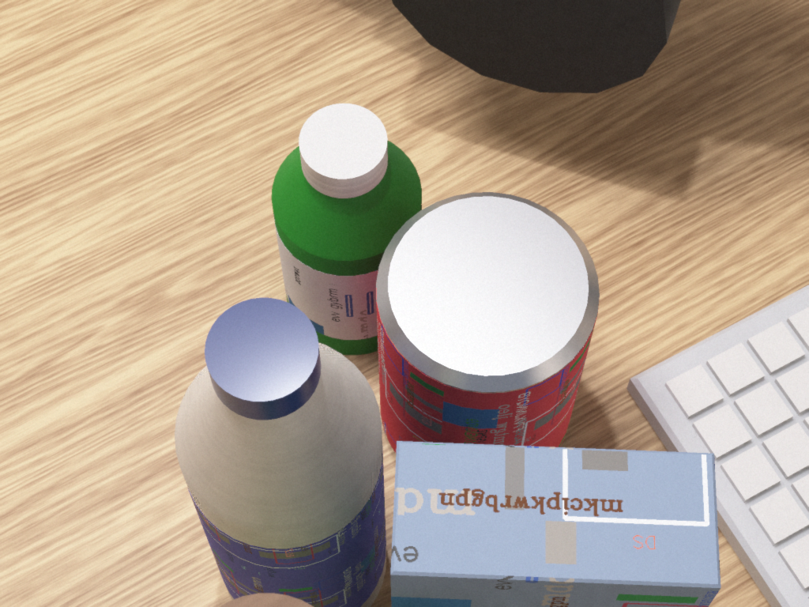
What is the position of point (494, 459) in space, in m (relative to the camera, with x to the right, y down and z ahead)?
(0.024, 0.042, 0.414)

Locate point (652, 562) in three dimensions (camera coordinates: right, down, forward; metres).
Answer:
(0.065, 0.067, 0.401)

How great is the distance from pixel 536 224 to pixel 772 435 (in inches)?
5.55

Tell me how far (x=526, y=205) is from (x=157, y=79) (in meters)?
0.224

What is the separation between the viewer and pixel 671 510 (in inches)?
16.04

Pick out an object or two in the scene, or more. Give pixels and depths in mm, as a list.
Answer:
- bottle [285, 460]: 427 mm

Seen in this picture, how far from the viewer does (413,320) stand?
500 millimetres

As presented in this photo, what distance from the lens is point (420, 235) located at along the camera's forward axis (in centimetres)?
51.4

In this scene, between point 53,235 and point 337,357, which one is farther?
point 53,235

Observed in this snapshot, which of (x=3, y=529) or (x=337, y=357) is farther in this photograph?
(x=3, y=529)

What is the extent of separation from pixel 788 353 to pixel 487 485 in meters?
0.227

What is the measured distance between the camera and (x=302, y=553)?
467 mm

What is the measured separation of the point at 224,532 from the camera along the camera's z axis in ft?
1.517

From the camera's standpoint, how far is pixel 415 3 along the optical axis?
0.581 m

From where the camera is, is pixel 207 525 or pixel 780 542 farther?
pixel 780 542

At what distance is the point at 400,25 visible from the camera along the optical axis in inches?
26.97

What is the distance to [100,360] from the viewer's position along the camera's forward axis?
2.014 ft

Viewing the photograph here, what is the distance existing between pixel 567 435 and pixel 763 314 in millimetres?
91
